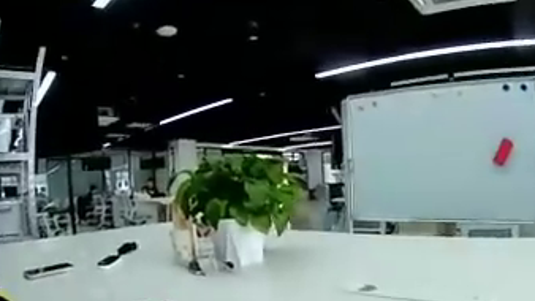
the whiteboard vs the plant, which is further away The whiteboard.
